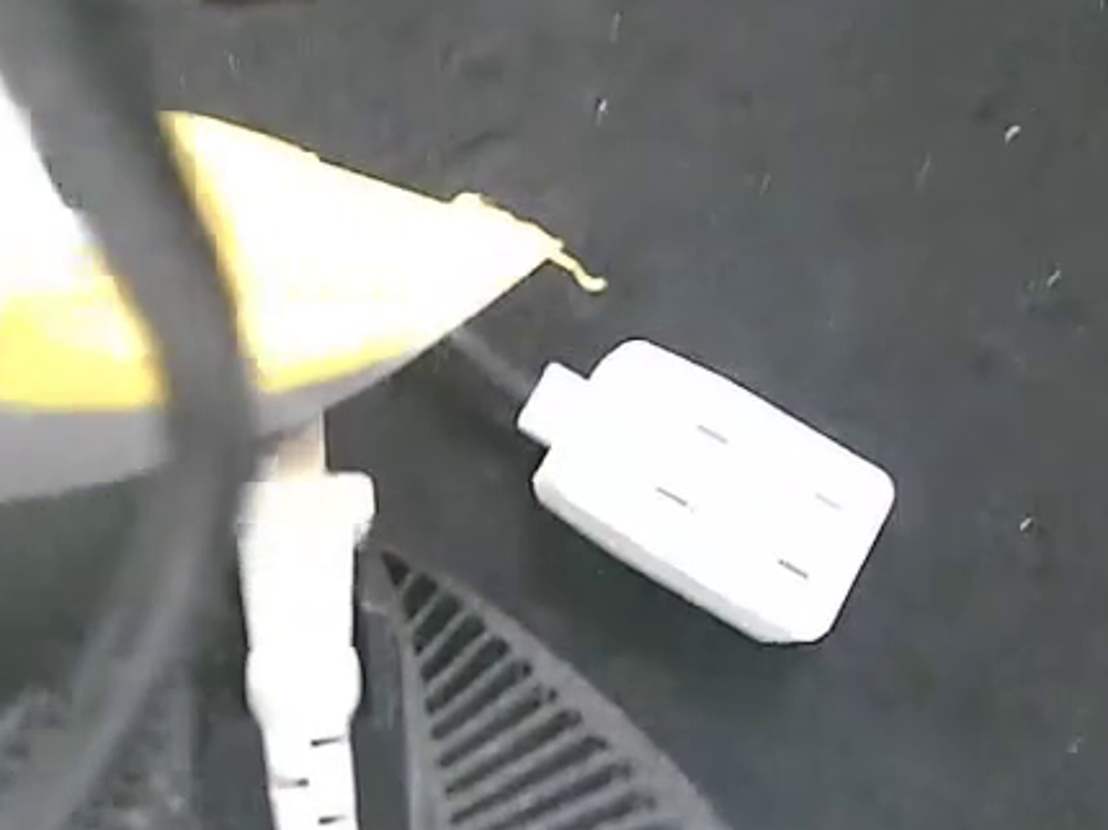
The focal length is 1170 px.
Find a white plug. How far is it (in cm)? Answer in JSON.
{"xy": [307, 686], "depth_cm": 11.9}
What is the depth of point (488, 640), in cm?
11.1
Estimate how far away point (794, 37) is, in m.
0.218
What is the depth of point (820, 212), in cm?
21.1
